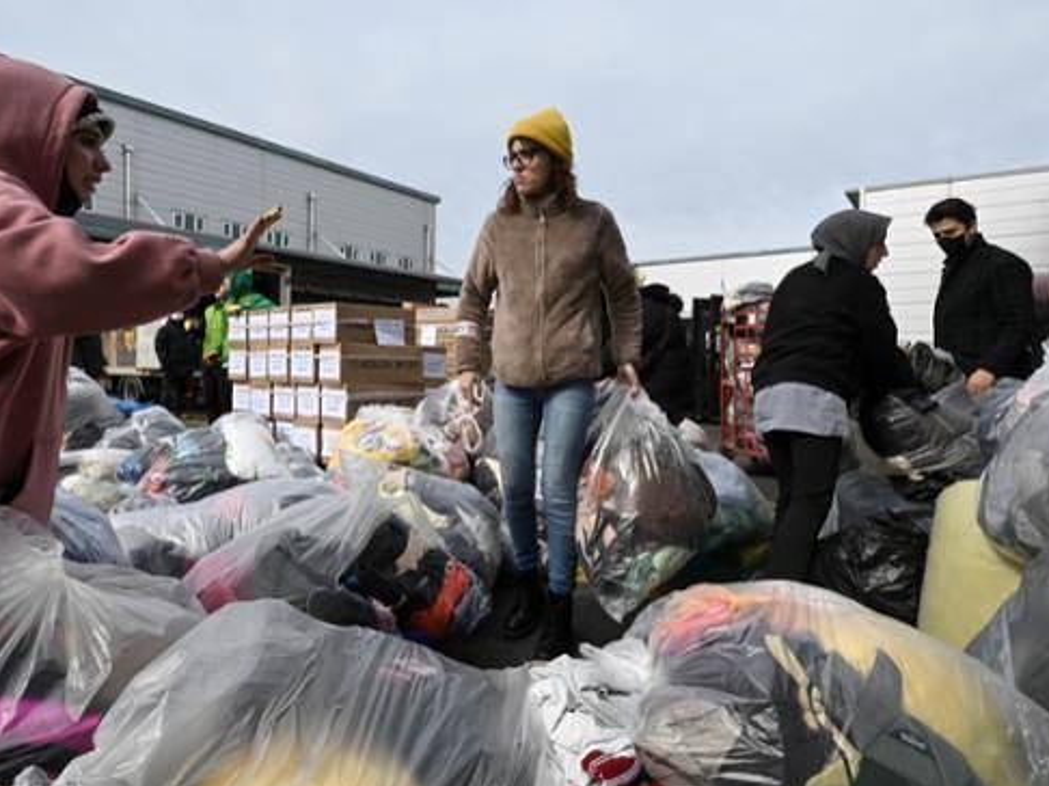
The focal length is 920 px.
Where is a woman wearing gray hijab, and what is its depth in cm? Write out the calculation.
Pixel: (821, 374)
Endpoints: (782, 577), (855, 210)
Size in pixels = sqrt((855 - 782)^2 + (577 - 210)^2) = 374 px
True size ≈ 145.4 cm
Distance from the camera = focal length * true size / size in pixels = 920 * 145.4 / 374 = 357.7 cm
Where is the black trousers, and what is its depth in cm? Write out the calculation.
Pixel: (799, 497)
Endpoints: (788, 579), (808, 435)
Size in pixels = sqrt((808 - 788)^2 + (579 - 435)^2) = 145 px
True size ≈ 56.5 cm
Distance from the camera = focal length * true size / size in pixels = 920 * 56.5 / 145 = 358.5 cm
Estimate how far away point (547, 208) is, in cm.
372.7
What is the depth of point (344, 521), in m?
3.277
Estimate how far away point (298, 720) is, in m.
1.888
